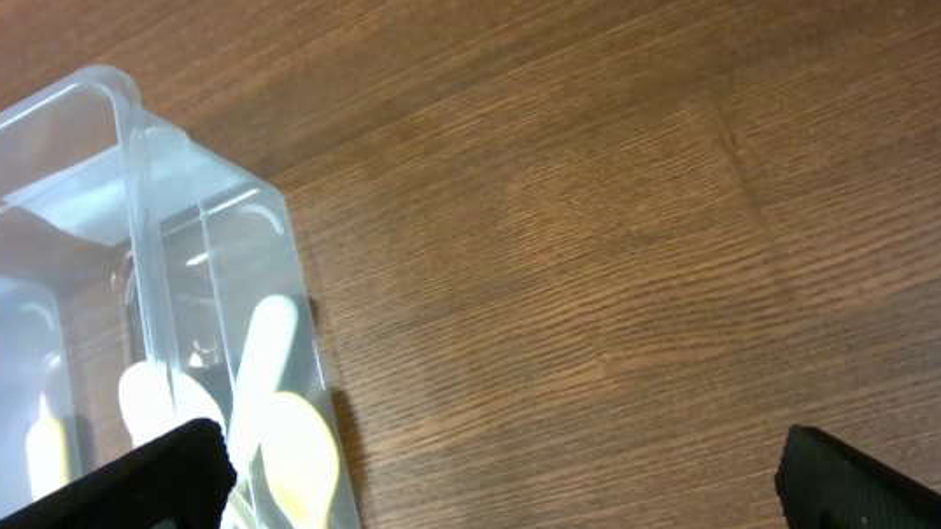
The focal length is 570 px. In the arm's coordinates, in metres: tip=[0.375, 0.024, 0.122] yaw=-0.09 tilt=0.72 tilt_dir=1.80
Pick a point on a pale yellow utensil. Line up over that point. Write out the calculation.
Pale yellow utensil: pixel (295, 437)
Going straight down, the gripper lands at: (595, 413)
Gap right in the image ≈ -0.123 m
Gap up in the image ≈ -0.011 m
Image right, in the arm's axes = (cos(yaw), sin(yaw)) = (cos(-0.09), sin(-0.09)) = (0.996, -0.090)
Image up, in the arm's axes = (-sin(yaw), cos(yaw)) = (0.090, 0.996)
Move = gap right × image right + gap up × image up = -0.123 × (0.996, -0.090) + (-0.011) × (0.090, 0.996) = (-0.123, 0.000) m
Target = tip + move = (0.375, 0.024) + (-0.123, 0.000) = (0.252, 0.024) m
Distance to move = √((-0.123)² + 0.000²) = 0.123 m
Lined up already (within 0.02 m)? 0.123 ≥ 0.02, so no
